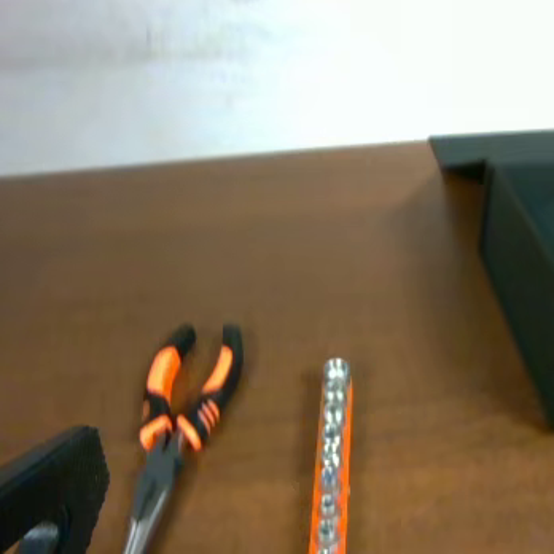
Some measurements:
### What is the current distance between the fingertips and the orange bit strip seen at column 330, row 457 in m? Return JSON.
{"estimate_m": 0.177}

